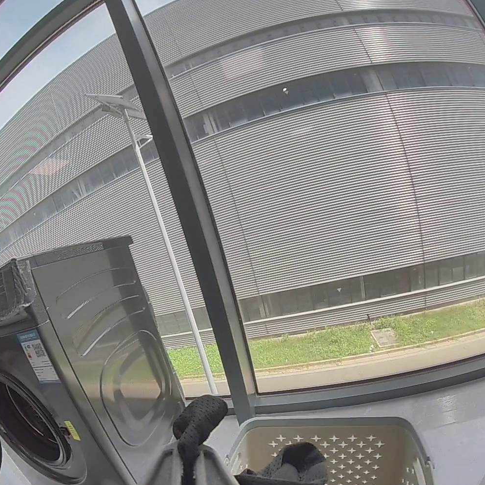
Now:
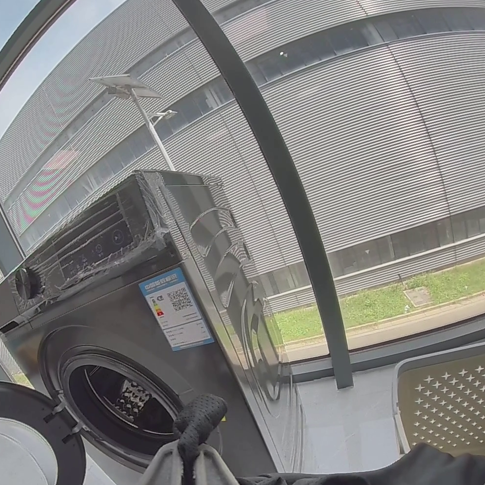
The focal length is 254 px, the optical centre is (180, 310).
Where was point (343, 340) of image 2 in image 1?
[243, 383]
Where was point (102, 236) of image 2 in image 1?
out of view
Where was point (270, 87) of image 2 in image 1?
[200, 147]
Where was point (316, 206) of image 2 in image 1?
[230, 261]
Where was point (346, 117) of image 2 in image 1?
[266, 181]
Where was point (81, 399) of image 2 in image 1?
out of view
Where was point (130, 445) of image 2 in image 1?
[34, 448]
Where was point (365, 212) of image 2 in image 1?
[275, 271]
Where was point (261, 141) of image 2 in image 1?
[177, 202]
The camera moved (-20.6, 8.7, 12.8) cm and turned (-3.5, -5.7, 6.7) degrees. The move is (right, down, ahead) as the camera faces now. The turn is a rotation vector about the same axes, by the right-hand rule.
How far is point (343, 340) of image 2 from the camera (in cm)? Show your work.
Same point in image 1: (243, 383)
Lens distortion: too large to triangulate
Estimated depth: about 77.4 cm
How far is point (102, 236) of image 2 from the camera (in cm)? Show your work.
Same point in image 1: out of view, so can't triangulate
Estimated depth: about 32.3 cm
